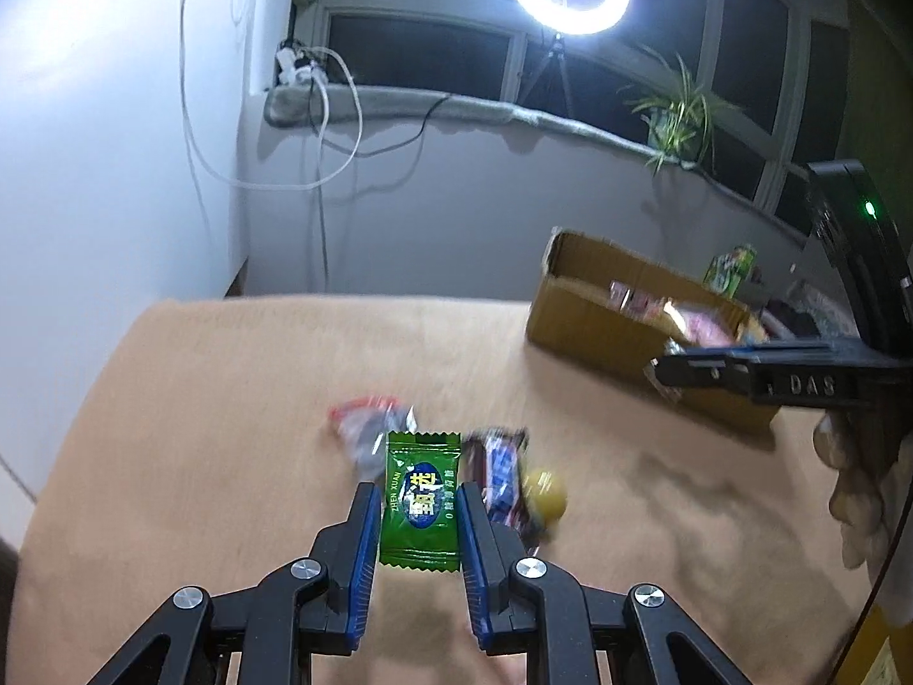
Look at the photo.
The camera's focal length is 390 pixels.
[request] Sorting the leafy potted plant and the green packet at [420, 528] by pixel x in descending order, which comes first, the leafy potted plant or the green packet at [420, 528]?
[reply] the leafy potted plant
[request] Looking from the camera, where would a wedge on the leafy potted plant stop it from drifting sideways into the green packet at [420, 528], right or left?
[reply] left
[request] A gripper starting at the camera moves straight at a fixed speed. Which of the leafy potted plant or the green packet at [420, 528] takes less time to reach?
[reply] the green packet
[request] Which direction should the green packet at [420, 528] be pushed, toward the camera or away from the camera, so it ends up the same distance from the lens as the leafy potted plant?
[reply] away from the camera
